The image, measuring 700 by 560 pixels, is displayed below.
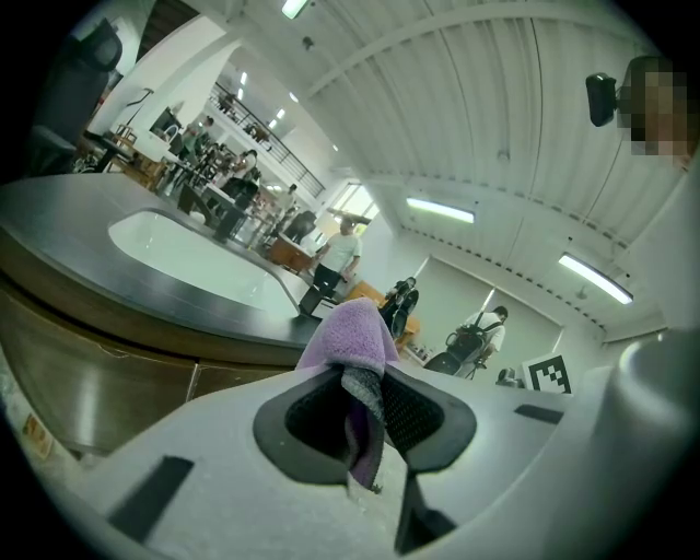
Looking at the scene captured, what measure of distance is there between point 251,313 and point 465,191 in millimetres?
2773

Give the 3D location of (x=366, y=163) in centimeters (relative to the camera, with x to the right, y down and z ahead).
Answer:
(23.8, -241.3, 299.0)

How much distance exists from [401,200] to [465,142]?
2118 mm

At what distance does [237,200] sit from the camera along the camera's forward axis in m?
0.42

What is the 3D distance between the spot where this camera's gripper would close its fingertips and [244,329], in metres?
0.20

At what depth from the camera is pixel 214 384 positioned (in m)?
0.21

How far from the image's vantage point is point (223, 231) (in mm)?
423

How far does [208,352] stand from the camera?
0.578 ft

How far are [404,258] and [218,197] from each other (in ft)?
13.65

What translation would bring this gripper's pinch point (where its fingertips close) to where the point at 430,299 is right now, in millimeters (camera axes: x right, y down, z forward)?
(1820, 400, 3713)

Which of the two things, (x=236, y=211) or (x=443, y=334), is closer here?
(x=236, y=211)

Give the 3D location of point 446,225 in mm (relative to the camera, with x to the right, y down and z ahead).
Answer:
(1964, -1179, 3207)

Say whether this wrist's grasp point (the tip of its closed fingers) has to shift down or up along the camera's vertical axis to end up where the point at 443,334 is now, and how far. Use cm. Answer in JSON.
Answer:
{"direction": "down", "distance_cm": 117.3}

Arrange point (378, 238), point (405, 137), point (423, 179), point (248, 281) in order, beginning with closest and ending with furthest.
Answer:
point (248, 281) → point (405, 137) → point (423, 179) → point (378, 238)

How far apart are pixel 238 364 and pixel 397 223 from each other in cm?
479.2

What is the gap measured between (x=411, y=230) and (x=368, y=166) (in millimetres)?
2184

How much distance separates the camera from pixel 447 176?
6.775 ft

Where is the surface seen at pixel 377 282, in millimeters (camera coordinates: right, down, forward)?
(611, 59, 4443)

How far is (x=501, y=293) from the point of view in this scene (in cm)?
302.0

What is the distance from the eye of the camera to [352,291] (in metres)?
4.30

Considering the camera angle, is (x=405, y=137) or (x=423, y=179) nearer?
(x=405, y=137)

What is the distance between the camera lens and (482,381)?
2672 mm

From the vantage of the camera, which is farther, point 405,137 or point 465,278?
point 465,278

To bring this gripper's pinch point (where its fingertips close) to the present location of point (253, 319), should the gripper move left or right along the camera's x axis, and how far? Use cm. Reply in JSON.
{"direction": "left", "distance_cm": 18.0}

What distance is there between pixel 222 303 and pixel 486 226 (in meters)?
3.43

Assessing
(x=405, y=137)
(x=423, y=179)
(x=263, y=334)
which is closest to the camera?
(x=263, y=334)

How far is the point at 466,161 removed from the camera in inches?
63.63
